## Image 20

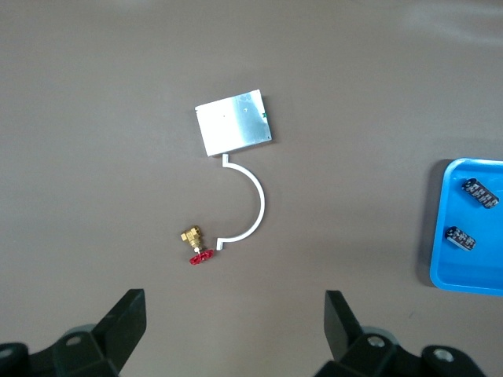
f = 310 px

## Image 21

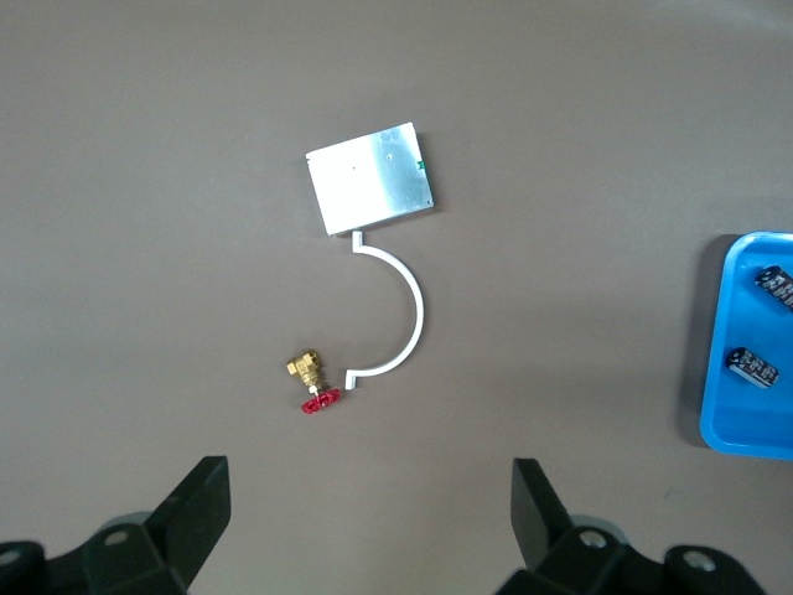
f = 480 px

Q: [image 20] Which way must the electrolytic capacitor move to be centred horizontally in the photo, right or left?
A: left
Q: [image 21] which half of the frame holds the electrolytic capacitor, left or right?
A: right
